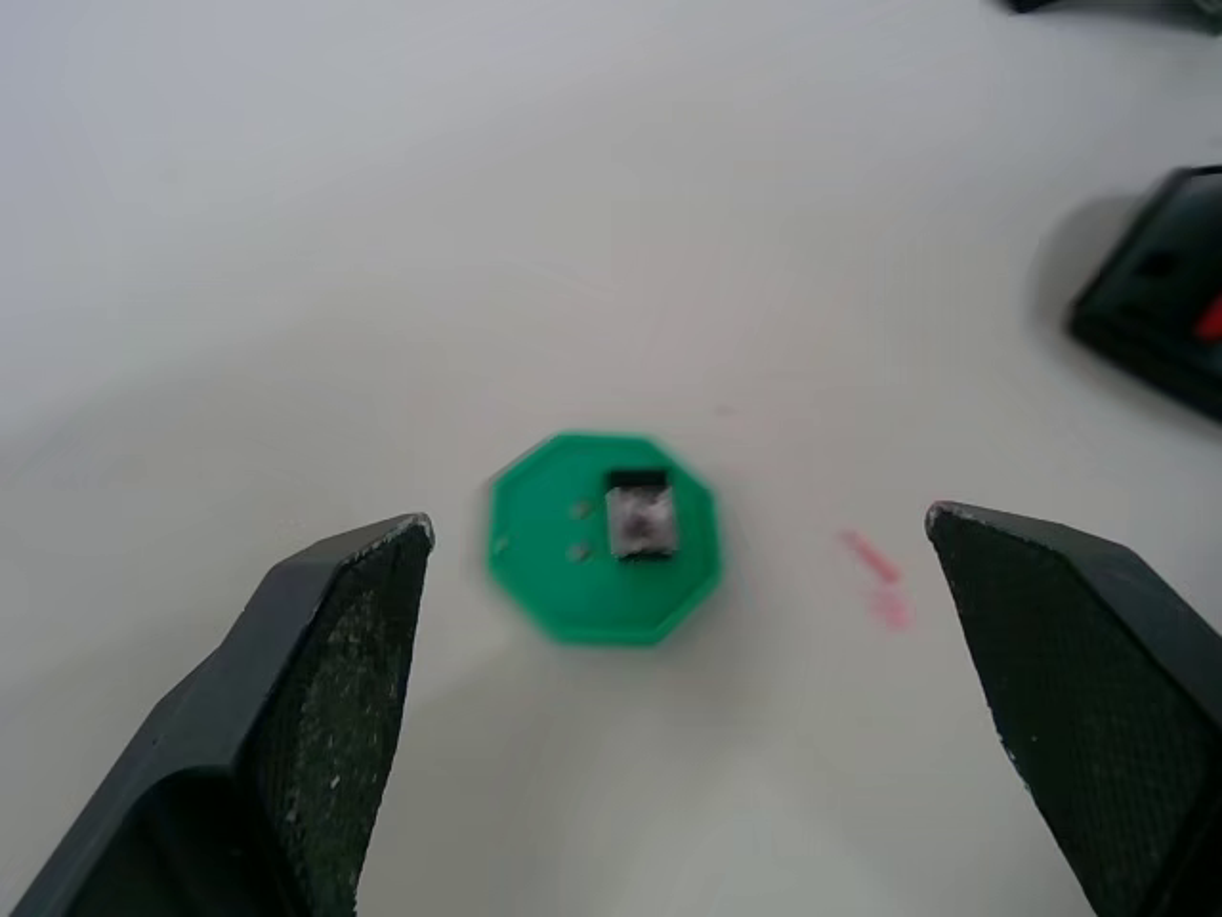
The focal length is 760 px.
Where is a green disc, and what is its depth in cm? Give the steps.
Pixel: (554, 562)
Edges: (489, 538), (716, 538)
Size in the image = 716 − 489 = 227 px
Real size ≈ 4.5 cm
Depth = focal length × real size ÷ size in the image = 760 × 4.5 ÷ 227 = 15.1 cm
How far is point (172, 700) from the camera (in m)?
0.061
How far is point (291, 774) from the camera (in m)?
0.060
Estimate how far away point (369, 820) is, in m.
0.075
